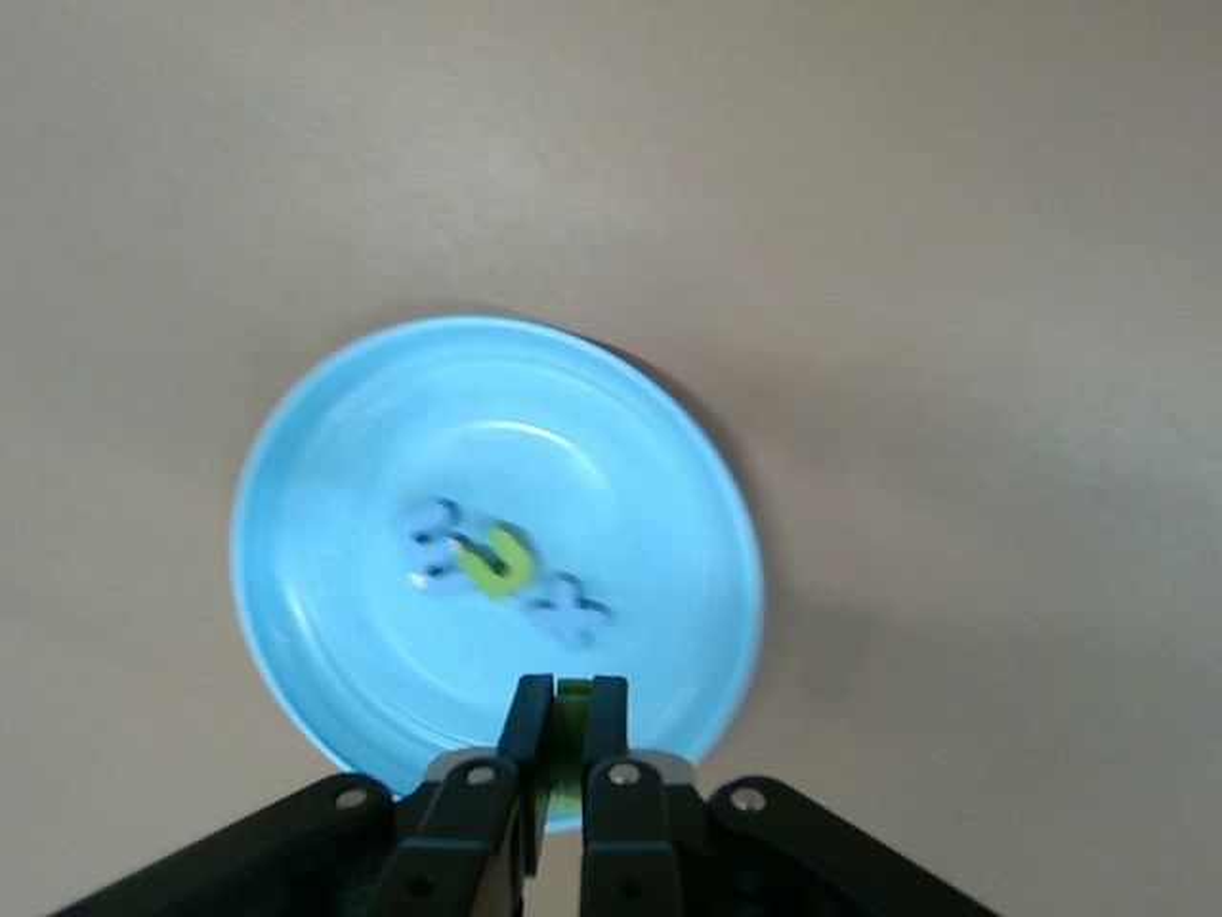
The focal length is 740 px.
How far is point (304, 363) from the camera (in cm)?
28.9
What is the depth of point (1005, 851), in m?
0.291
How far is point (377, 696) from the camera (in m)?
0.303
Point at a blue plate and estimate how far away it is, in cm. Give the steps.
Location: (499, 419)
Opposite edges: (234, 576), (746, 519)
Span in the image = sqrt((746 - 234)**2 + (576 - 519)**2) = 515 px
True span ~ 19.5 cm
Distance from the camera = focal length * true span / span in the image = 740 * 19.5 / 515 = 28.0 cm
